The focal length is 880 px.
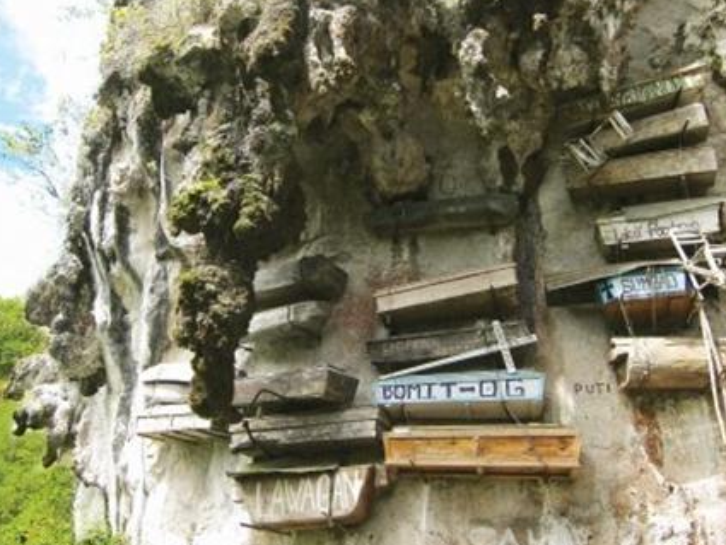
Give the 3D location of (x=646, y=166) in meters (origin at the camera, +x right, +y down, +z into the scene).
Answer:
(2.35, -0.88, 7.45)

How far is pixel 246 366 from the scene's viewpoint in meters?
8.48

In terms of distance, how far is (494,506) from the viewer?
23.9 feet

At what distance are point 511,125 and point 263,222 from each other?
2302 millimetres

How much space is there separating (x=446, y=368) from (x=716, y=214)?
2475 millimetres

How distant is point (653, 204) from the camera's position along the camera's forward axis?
7.45 metres

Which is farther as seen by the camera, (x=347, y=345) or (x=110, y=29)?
(x=110, y=29)

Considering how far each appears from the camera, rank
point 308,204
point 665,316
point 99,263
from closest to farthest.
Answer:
point 665,316
point 308,204
point 99,263

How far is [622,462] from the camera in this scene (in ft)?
23.2

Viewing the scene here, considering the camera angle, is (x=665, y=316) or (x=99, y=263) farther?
(x=99, y=263)

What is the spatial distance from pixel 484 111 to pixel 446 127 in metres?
0.87

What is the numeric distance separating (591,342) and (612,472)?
1.06m

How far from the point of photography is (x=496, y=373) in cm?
714

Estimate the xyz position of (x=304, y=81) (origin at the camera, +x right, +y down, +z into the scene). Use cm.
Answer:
(-50, -164, 747)

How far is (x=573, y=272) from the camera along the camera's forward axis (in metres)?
7.48

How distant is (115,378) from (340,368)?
397 cm

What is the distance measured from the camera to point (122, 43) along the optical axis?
33.9 feet

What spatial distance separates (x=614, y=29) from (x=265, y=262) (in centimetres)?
373

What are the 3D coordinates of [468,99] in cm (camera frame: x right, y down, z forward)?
(90, -148, 757)

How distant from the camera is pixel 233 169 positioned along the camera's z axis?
7.45m

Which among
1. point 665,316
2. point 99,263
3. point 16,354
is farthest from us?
point 16,354

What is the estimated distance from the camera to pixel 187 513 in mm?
8900

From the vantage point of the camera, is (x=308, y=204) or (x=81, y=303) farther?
(x=81, y=303)
